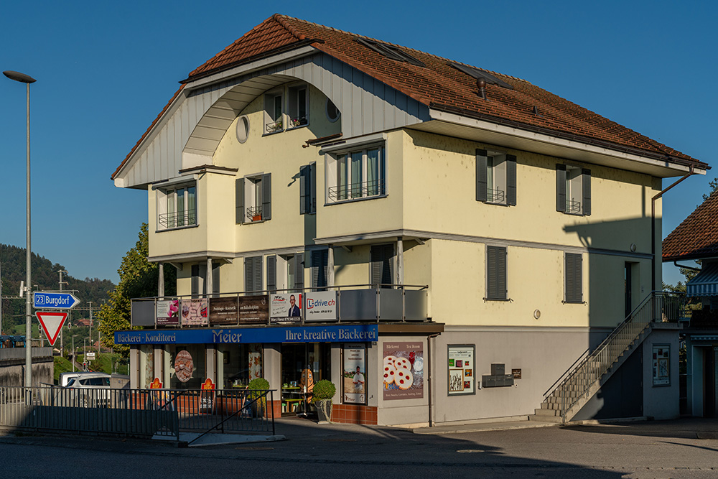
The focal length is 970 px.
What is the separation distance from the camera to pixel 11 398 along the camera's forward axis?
25.7 metres

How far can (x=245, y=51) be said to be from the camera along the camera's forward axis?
33.5 metres

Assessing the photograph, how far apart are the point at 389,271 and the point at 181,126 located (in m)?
10.7

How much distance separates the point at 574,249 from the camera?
1316 inches

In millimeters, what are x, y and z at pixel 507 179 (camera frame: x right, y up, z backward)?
(4769, 1931, -31016)

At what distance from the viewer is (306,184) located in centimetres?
3219

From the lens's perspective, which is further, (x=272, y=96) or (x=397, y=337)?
(x=272, y=96)

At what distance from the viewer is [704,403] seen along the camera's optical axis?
124 feet

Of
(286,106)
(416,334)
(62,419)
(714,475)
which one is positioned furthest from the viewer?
(286,106)

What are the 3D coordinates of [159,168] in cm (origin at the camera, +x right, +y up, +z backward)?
(-753, 269, -3662)

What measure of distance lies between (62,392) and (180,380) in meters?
10.8

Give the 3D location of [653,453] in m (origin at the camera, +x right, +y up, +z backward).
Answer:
(6.05, -4.39, -19.89)

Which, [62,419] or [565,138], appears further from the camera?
[565,138]

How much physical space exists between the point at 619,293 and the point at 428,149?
36.2 ft

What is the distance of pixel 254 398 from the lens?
2427cm

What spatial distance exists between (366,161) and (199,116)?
8125 millimetres

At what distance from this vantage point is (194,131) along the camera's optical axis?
34.8 m

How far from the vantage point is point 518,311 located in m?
31.3

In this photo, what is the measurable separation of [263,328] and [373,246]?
427 centimetres

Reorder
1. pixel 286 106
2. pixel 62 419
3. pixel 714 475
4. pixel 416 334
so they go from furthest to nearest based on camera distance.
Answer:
pixel 286 106, pixel 416 334, pixel 62 419, pixel 714 475

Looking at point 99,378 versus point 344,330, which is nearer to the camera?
point 344,330

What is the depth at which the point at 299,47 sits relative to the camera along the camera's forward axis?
1196 inches

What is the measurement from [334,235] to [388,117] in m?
4.18
